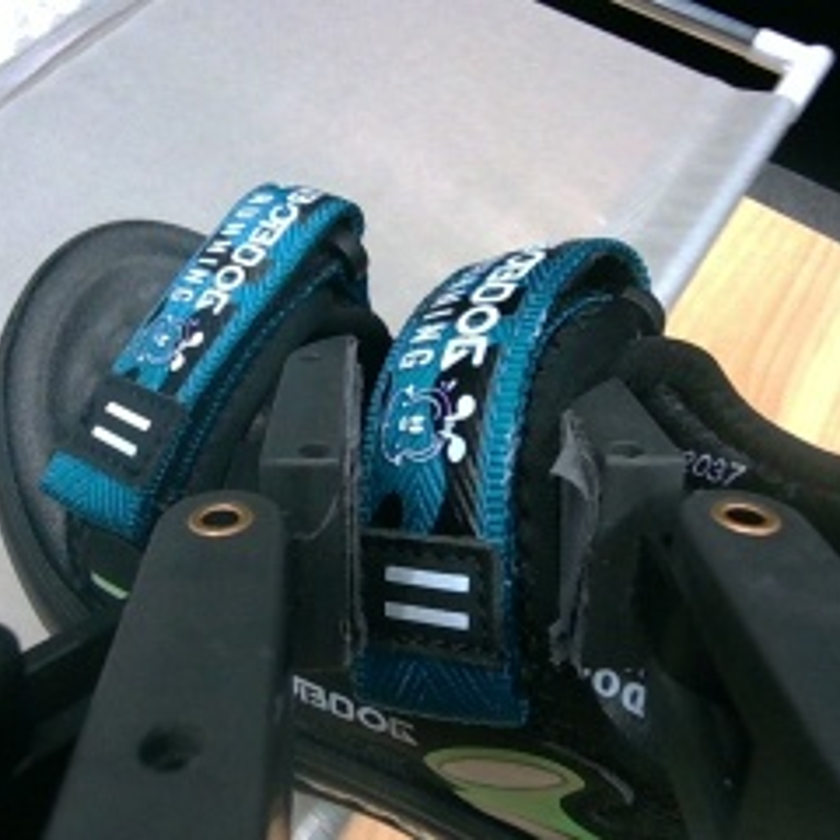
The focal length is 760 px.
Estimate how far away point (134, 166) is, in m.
0.258
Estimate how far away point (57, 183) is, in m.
0.254
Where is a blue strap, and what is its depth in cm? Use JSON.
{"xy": [120, 470], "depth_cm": 10.6}
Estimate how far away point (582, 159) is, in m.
0.258
